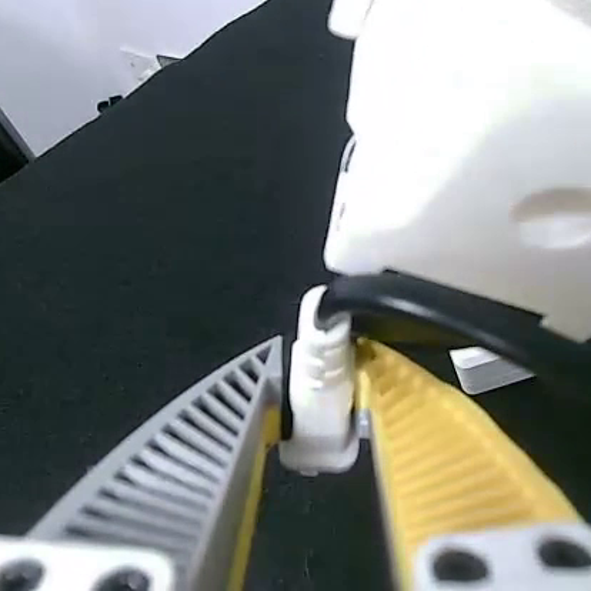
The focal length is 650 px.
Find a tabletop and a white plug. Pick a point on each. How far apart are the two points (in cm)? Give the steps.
Tabletop: pixel (107, 277), depth ≈ 33.5 cm
White plug: pixel (317, 424), depth ≈ 11.9 cm
Difference in the image plane ≈ 11.4 cm
Depth difference = 33.5 - 11.9 = 21.6 cm
Straight-line distance = sqrt(difference in the image plane^2 + depth difference^2) = sqrt(11.4^2 + 21.6^2) = 24.4 cm
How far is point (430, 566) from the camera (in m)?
0.073
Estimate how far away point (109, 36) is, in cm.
133.1
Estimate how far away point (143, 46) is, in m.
1.274
